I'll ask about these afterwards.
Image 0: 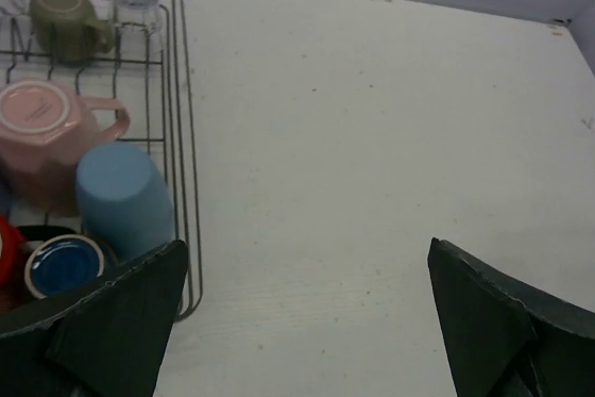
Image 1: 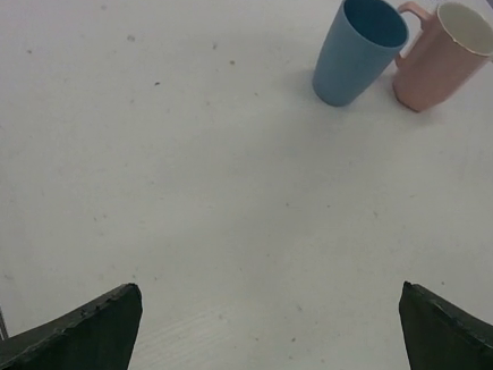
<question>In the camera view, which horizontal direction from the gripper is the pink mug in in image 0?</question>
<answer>left</answer>
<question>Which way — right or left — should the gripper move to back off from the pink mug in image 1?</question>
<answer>left</answer>
